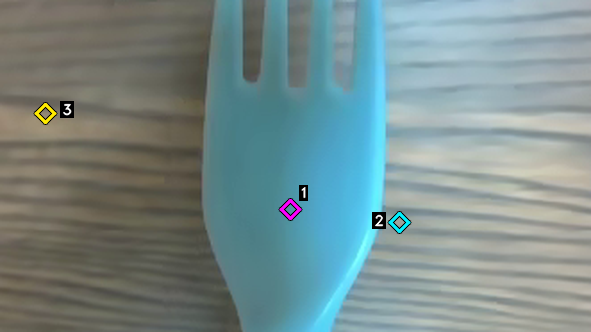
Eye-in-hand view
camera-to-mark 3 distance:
16 cm.
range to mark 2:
16 cm.
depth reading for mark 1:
9 cm.
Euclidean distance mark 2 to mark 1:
8 cm.
